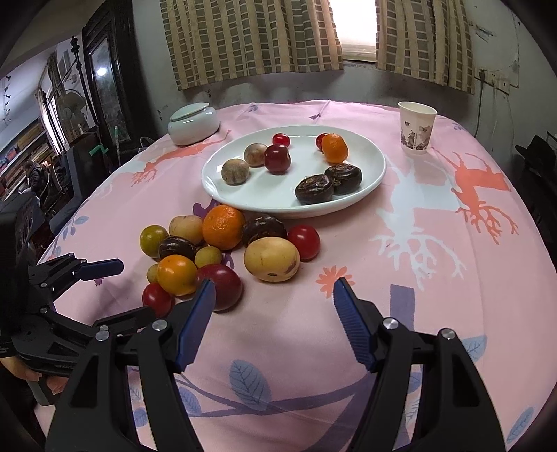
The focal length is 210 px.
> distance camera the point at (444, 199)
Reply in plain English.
21.5cm, roughly.
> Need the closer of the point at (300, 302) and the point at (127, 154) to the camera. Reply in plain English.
The point at (300, 302), I think.
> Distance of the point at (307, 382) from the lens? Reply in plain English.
12.2cm from the camera.
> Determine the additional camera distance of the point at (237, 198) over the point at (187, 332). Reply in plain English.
Roughly 19.4cm farther from the camera.
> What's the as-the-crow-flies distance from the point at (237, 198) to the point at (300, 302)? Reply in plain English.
Roughly 15.6cm in a straight line.
